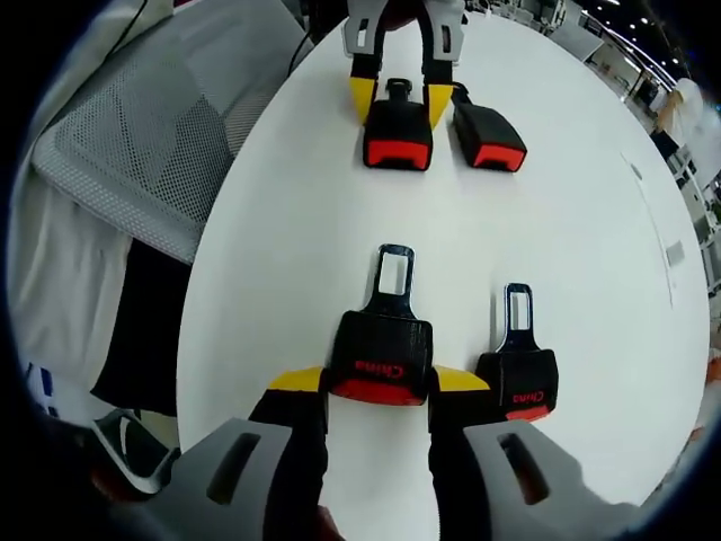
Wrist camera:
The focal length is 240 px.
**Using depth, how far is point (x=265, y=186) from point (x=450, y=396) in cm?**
19.0 cm.

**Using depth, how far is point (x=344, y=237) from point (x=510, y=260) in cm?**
12.0 cm.

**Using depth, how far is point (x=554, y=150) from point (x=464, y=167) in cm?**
16.2 cm.

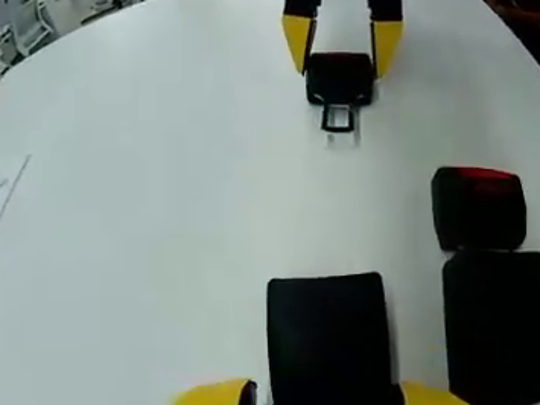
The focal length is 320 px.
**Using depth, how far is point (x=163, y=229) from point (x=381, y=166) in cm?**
14.3 cm.

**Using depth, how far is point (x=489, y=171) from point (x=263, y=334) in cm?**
14.6 cm.

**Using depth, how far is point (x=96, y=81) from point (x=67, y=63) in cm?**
18.9 cm.

